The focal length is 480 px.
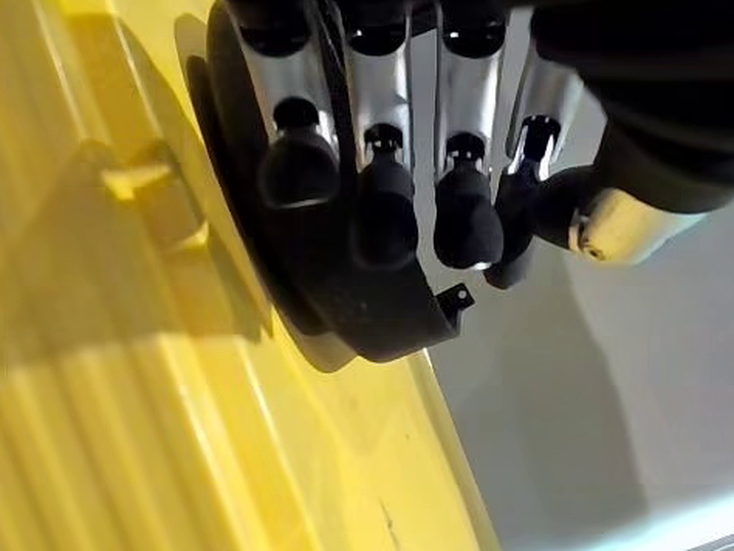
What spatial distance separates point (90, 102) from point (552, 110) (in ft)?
0.312

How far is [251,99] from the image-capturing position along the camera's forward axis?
140 millimetres

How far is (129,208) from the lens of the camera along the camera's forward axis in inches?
3.67

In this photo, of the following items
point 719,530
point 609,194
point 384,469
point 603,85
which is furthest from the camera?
point 719,530

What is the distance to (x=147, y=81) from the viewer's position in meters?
0.106

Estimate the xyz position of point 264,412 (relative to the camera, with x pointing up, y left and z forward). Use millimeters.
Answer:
(-30, 22, 106)

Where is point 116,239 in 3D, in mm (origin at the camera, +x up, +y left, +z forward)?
(6, 44, 91)

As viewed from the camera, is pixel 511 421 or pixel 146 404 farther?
pixel 511 421

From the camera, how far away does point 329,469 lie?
5.20 inches

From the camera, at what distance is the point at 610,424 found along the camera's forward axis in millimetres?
650

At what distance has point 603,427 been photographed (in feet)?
2.140

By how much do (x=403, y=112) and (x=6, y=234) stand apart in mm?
79

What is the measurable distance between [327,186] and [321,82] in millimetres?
21

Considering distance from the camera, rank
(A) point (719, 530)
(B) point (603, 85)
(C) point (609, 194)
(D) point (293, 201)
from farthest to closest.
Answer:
(A) point (719, 530), (D) point (293, 201), (C) point (609, 194), (B) point (603, 85)

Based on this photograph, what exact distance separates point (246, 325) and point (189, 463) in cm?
3.4

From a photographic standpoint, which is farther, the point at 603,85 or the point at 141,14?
the point at 141,14

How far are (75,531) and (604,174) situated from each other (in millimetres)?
109

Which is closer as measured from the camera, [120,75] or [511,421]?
[120,75]

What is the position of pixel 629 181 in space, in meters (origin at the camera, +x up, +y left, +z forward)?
(0.015, -0.042, 0.074)

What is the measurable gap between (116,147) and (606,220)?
0.301ft

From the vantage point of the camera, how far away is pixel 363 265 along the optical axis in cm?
10.6

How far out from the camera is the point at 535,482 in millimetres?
671

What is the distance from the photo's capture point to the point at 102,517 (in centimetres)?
8.6
